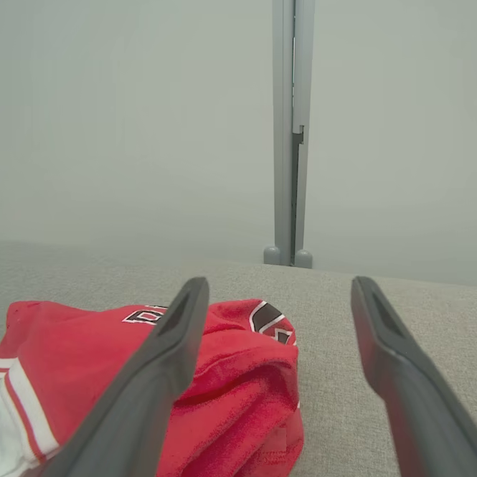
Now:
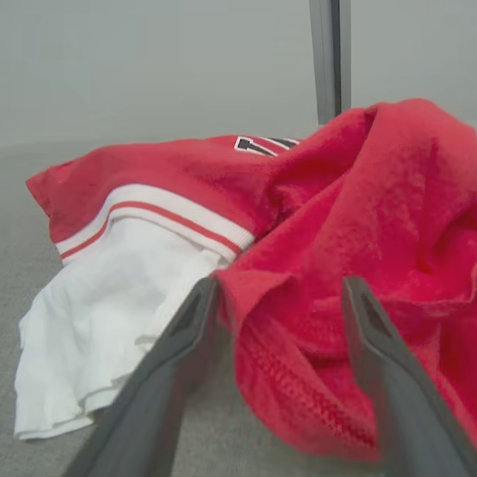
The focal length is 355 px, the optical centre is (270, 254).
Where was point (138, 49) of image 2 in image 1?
[120, 161]
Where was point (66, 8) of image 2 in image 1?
[59, 117]
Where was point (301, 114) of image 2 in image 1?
[260, 234]
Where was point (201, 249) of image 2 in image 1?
hidden
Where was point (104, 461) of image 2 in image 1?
on the gripper
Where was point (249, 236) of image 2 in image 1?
hidden
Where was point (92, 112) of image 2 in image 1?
[65, 204]
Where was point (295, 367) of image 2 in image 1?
out of view
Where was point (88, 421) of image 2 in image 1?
out of view
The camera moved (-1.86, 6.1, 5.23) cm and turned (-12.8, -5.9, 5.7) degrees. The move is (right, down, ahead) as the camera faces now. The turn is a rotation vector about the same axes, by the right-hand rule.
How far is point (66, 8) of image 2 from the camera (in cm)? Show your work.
Same point in image 1: (59, 117)
Lens distortion: too large to triangulate
Depth by eye ≈ 70.4 cm
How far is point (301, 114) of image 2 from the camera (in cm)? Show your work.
Same point in image 1: (260, 234)
Lens distortion: small
With the camera's turn undone = (260, 234) rotated by (12.8, 5.9, -5.7) degrees = (291, 151)
Shift in y = 151 - 114 = 37 px
Pixels from centre = 151 - 254 = -103 px
Depth = (focal length · move down - pixels from centre · move ahead) / shift = (355 · 6.1 - (-103) · 5.23) / 37 = (2165.5 - (-538.69)) / 37 = 2704.19 / 37 = 73.1 cm
